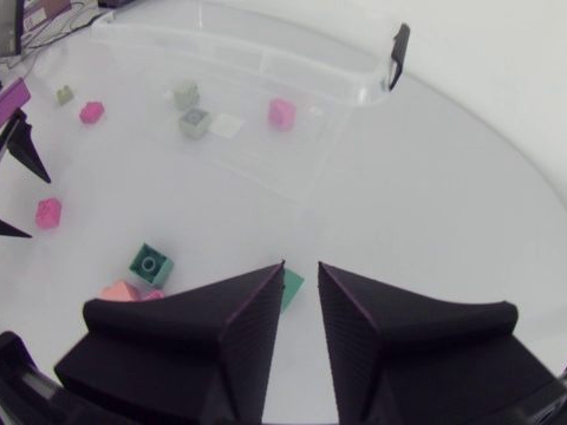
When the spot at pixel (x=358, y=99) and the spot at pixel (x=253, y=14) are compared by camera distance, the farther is the spot at pixel (x=253, y=14).
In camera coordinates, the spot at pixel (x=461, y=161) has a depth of 360 mm.
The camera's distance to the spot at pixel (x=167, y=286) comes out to 236 mm.
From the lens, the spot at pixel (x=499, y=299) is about 250 mm away.
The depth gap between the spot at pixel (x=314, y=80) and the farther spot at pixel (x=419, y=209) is 171 mm.
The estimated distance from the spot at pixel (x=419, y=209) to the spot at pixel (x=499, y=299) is 168 mm.
